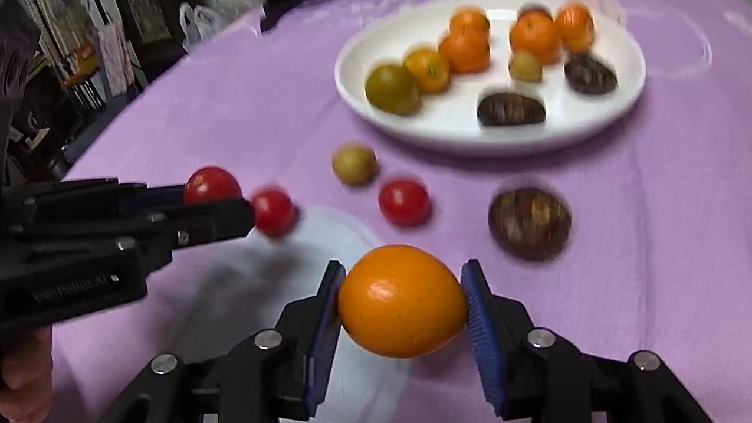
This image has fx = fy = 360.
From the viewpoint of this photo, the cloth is 0.135 meters away.
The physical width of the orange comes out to 0.036 meters.
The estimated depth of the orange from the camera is 0.097 meters.
